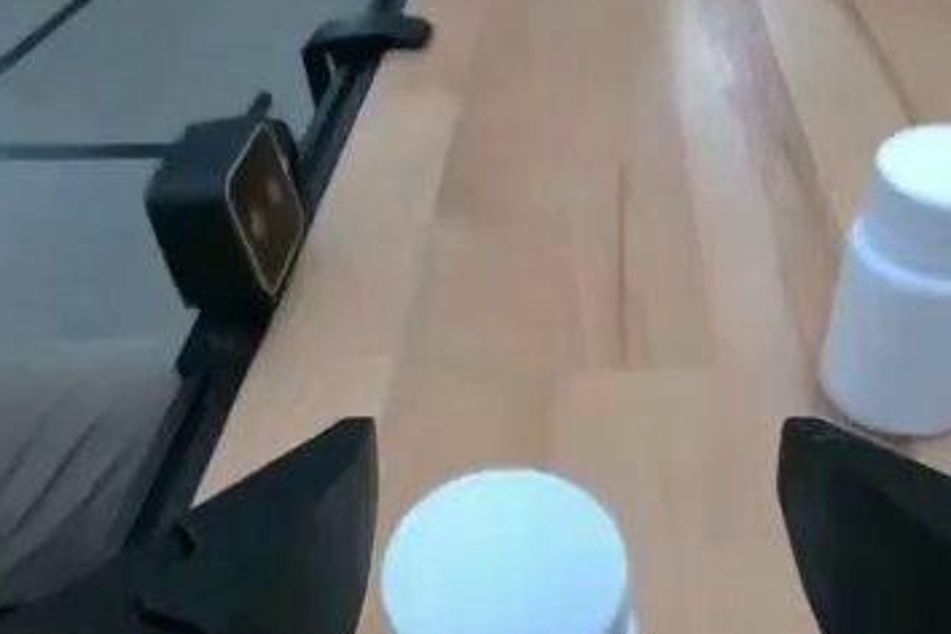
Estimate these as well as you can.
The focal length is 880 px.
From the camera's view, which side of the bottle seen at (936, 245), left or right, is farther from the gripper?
Right
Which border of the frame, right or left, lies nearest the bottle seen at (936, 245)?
Right
